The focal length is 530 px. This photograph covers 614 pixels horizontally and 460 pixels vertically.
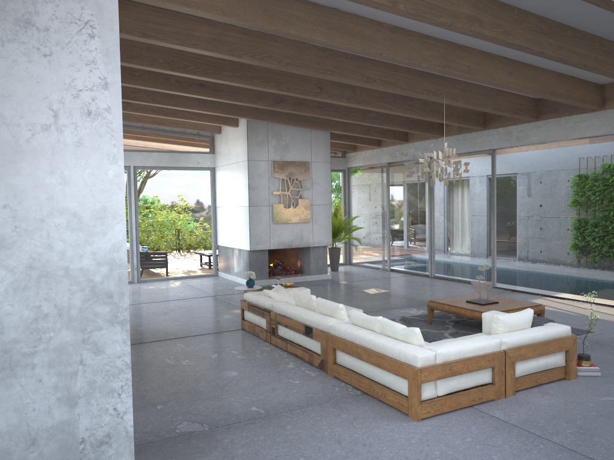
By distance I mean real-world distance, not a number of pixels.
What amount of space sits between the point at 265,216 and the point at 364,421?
24.9 feet

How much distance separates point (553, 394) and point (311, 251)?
779cm

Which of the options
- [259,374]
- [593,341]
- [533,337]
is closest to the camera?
[533,337]

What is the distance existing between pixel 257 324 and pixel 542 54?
4725 mm

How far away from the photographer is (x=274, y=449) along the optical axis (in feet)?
12.3

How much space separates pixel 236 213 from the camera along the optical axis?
11.9m

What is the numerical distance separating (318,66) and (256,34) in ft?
3.16

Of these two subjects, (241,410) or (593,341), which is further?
(593,341)

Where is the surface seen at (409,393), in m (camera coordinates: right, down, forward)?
(0.82, 1.31, 4.26)

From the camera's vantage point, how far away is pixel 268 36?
686 cm

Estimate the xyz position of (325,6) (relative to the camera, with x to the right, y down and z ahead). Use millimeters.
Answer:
(210, -2478, 5899)

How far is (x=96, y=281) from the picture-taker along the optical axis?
2.17 metres

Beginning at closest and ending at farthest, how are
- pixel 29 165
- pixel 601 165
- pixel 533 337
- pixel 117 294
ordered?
pixel 29 165 → pixel 117 294 → pixel 533 337 → pixel 601 165

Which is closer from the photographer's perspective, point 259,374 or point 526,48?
point 259,374

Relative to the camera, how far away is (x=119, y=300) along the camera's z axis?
7.26 feet

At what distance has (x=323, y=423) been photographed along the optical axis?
4.18 m

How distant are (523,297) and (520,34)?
5178mm

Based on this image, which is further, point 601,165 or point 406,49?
point 601,165

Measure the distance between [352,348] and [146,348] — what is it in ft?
9.45

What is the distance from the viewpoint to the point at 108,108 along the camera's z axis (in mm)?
2168

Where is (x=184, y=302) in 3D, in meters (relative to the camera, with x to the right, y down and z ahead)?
(-2.21, 1.31, 9.63)

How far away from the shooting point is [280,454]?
12.1 feet

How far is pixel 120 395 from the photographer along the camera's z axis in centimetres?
223
